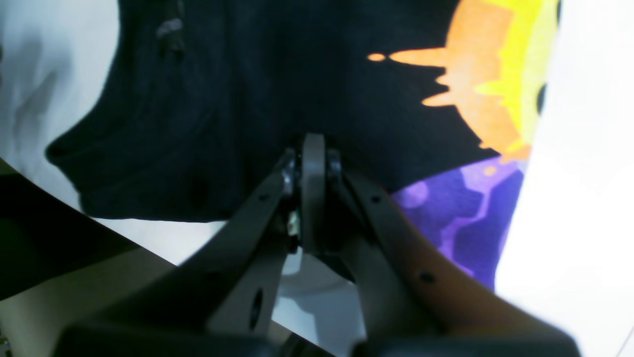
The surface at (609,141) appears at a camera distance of 129 mm.
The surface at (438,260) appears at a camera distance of 63 mm.
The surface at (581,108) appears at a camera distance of 132 mm.
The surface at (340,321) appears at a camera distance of 188 mm.
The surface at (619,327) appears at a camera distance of 134 mm.
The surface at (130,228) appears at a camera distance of 246 mm.
